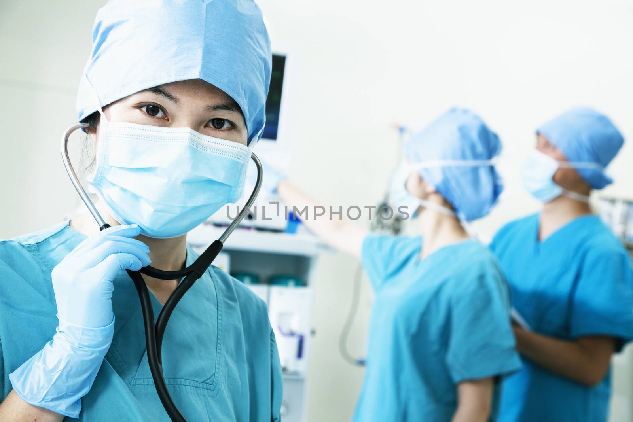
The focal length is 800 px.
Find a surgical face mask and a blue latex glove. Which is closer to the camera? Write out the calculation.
Surgical face mask: pixel (165, 176), depth ≈ 82.9 cm
Blue latex glove: pixel (79, 321), depth ≈ 75.3 cm
Compare the depths: 75.3 < 82.9
Answer: blue latex glove
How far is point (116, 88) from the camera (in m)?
0.825
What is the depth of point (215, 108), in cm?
85.2
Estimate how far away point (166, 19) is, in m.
0.831
